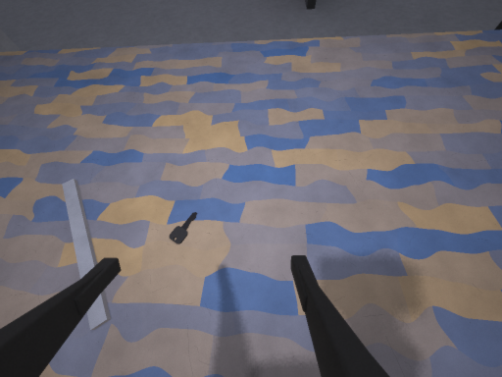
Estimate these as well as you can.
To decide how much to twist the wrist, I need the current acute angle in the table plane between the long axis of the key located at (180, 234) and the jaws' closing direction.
57 deg
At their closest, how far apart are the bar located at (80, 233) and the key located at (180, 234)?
8.6 centimetres
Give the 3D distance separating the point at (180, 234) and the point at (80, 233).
12.9 centimetres
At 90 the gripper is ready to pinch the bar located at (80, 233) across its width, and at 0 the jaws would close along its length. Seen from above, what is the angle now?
57 deg
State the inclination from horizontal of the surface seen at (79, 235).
0 deg
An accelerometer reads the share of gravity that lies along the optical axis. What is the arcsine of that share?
59 deg
